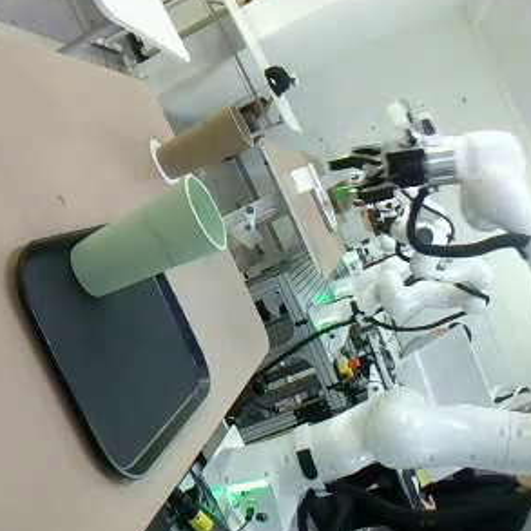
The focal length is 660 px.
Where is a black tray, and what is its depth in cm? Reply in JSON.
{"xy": [122, 350], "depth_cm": 73.9}
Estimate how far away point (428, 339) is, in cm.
279.4
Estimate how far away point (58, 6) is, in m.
1.585
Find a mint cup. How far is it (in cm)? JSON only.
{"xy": [171, 232], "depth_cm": 64.8}
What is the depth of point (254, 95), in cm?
405.6
